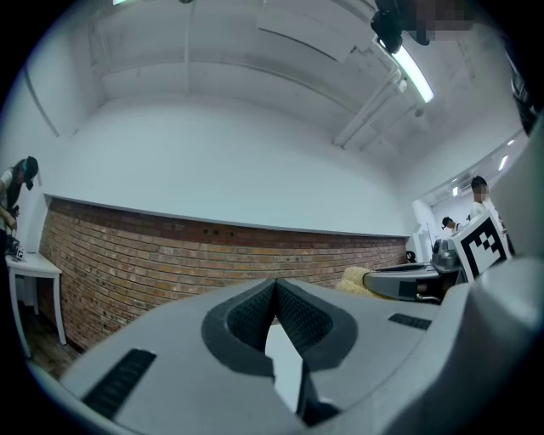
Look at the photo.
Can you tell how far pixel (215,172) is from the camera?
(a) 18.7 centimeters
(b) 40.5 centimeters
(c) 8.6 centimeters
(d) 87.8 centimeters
d
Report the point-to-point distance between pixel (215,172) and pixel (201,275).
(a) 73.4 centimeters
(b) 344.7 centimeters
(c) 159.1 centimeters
a
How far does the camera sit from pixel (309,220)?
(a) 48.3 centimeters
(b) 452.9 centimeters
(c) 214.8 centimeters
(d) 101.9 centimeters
d
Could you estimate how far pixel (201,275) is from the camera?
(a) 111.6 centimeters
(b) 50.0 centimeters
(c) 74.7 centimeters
c
